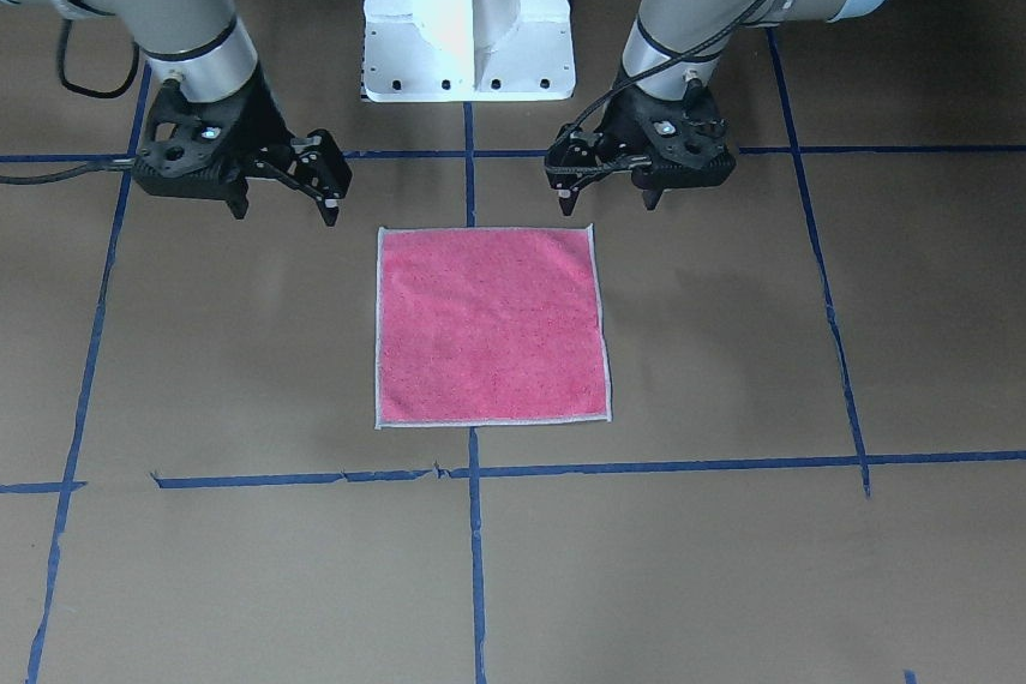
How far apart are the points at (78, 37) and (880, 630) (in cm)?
115.2
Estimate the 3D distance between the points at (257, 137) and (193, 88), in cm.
6.7
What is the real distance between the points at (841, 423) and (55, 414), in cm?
81.4
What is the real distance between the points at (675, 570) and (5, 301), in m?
0.759
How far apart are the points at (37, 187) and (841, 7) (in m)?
0.864
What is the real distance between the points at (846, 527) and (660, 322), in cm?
28.6
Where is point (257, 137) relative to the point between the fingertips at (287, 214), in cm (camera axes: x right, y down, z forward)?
1.3, -3.8, -12.6
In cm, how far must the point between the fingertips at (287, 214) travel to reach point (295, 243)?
14.1
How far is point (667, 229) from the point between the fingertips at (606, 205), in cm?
14.2
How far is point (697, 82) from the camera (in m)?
0.674
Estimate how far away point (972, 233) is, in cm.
97.9
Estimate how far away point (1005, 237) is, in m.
0.983
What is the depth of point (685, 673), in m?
0.763
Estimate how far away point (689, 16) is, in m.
0.615
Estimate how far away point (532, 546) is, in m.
0.809
